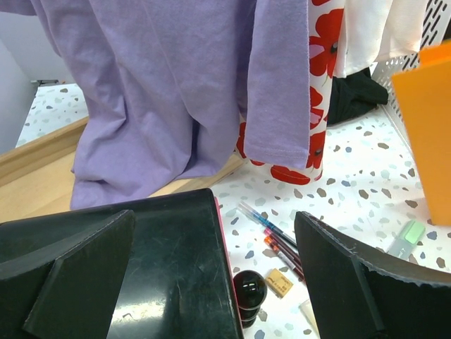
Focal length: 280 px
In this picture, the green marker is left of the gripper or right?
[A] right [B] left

A

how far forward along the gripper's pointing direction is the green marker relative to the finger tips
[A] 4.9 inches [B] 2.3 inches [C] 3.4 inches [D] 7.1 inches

A

